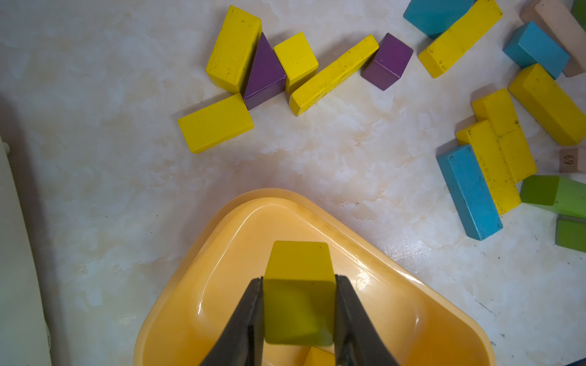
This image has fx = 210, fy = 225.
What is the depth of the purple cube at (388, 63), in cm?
18.5
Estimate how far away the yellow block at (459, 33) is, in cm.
20.3
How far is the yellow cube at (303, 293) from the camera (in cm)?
8.2
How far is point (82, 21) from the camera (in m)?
0.18
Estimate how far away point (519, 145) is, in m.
0.21
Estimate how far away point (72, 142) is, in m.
0.18
